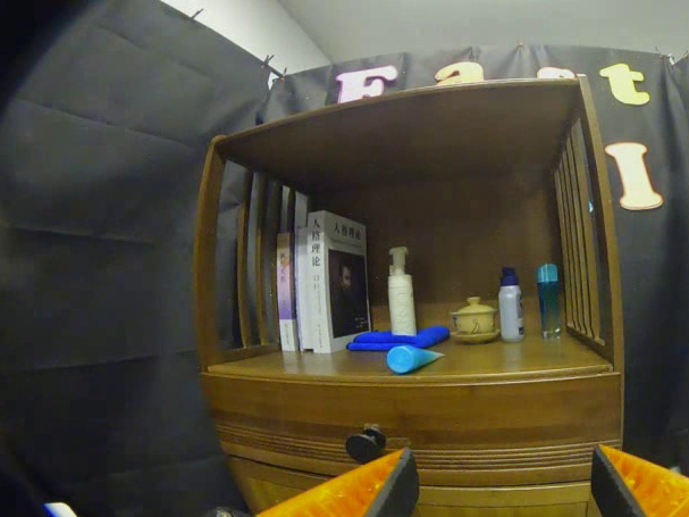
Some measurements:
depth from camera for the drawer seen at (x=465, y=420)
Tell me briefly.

Maybe 352 mm.

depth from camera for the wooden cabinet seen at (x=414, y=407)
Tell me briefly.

Maybe 379 mm.

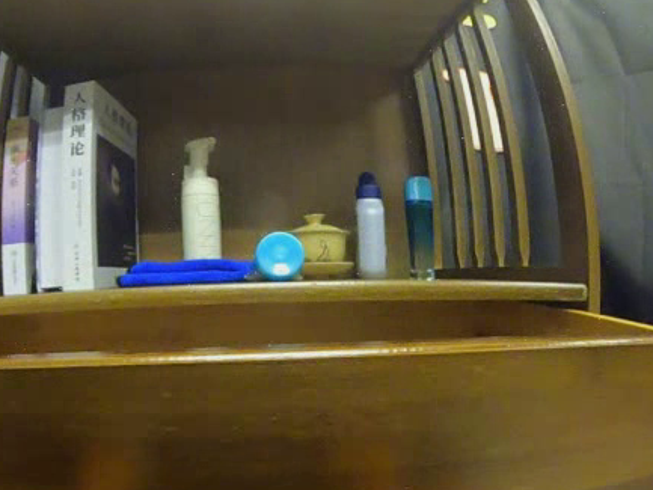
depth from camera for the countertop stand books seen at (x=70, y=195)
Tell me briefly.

Maybe 446 mm.

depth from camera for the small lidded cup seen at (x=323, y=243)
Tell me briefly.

Maybe 529 mm.

